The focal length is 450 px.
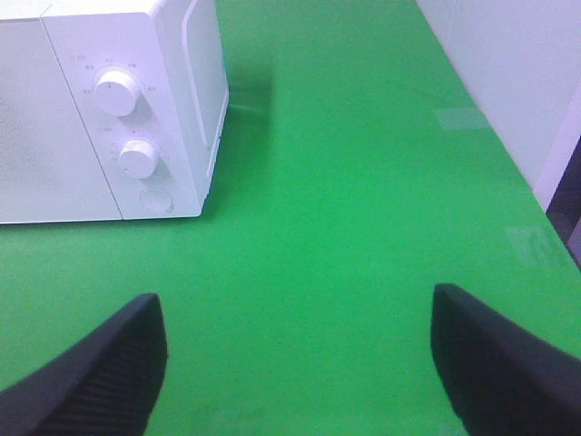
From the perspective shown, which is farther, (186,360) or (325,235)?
(325,235)

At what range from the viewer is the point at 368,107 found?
735 millimetres

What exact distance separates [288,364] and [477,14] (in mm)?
603

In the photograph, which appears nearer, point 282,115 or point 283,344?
point 283,344

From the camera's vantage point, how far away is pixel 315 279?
48.9 cm

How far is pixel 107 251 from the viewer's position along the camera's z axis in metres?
0.509

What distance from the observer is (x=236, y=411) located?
38.9 centimetres

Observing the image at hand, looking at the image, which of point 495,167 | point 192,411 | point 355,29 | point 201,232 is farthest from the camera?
point 355,29

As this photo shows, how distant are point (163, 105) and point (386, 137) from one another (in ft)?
1.188

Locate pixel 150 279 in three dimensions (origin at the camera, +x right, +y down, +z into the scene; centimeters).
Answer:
(-14.9, 8.3, 48.3)

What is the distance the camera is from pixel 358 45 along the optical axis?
891 mm

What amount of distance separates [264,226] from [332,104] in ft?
0.948

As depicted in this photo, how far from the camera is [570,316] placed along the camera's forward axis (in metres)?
0.462

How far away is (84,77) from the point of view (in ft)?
1.354

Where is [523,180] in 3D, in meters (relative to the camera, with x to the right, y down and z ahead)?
(0.311, -0.028, 0.612)

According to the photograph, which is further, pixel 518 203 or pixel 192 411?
pixel 518 203

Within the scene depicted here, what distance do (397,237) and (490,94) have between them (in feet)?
0.949

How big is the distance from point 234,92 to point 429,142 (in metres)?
0.327

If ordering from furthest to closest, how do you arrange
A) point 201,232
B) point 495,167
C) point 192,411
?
point 495,167 → point 201,232 → point 192,411

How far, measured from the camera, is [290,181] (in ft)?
1.974

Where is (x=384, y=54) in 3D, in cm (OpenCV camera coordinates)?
(17.7, -27.7, 86.3)

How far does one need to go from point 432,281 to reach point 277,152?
279 millimetres

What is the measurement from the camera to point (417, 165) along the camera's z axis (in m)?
0.633
